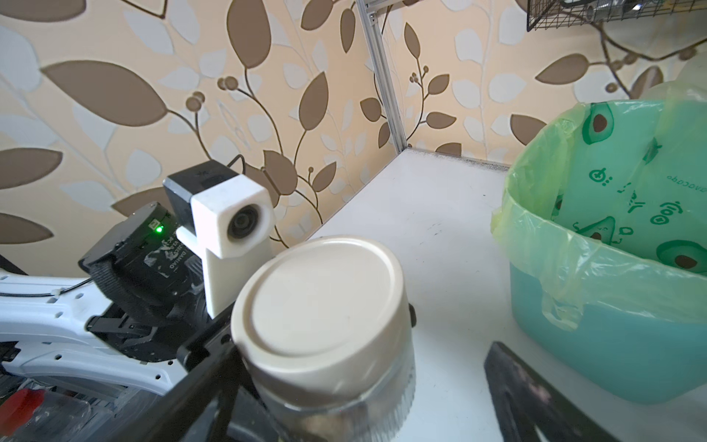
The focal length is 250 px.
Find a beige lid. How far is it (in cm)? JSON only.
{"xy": [320, 318], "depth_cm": 10.3}
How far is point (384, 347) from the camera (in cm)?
9.4
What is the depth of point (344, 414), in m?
0.10
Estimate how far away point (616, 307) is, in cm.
19.0
